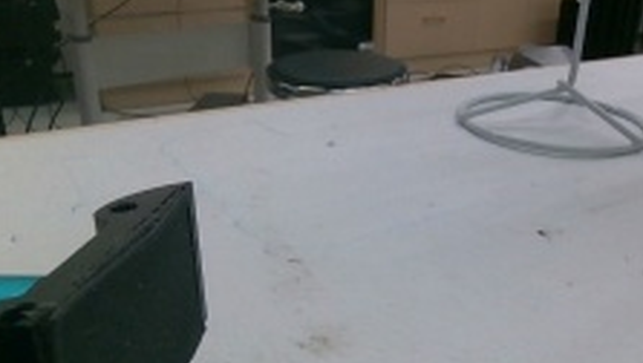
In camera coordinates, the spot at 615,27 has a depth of 224 centimetres.
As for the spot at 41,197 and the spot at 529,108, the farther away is the spot at 529,108.
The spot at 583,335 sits 22 centimetres from the camera.
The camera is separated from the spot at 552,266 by 27 centimetres.
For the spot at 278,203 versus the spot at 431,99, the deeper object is the spot at 431,99.
